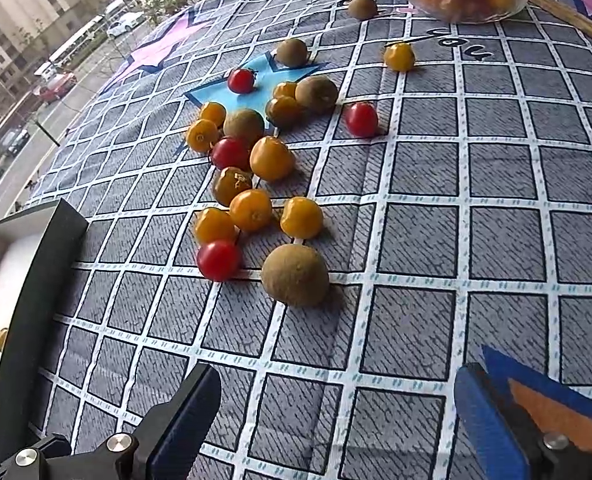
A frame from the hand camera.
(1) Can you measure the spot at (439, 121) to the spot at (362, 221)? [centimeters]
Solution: 8.1
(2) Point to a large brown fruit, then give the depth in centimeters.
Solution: (296, 274), 13.9 centimeters
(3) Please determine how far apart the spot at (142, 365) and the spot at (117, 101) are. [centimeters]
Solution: 38.0
